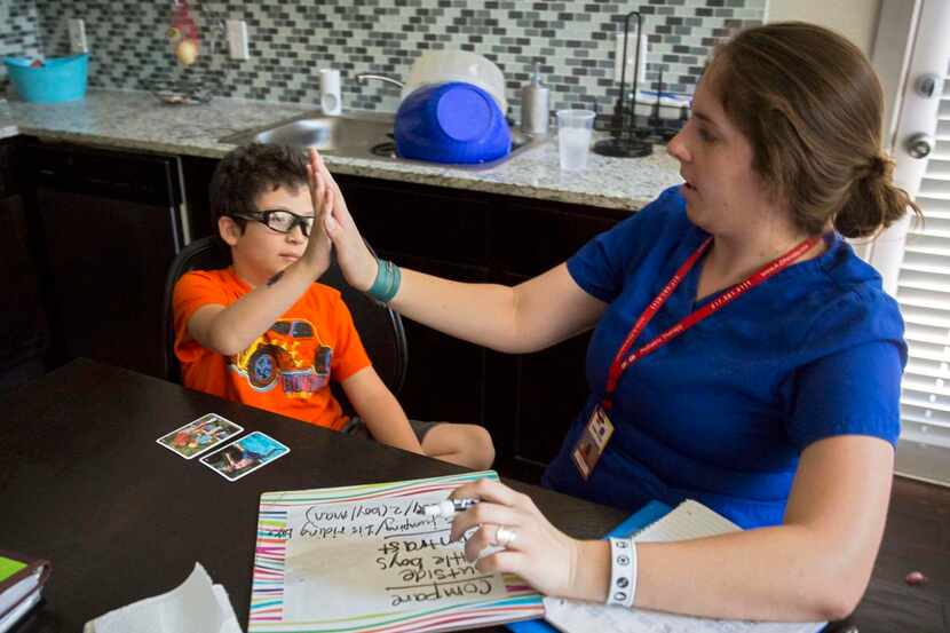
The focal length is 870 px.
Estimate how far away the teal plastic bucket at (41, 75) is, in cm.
308.0
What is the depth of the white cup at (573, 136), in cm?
222.9
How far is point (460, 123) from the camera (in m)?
2.355
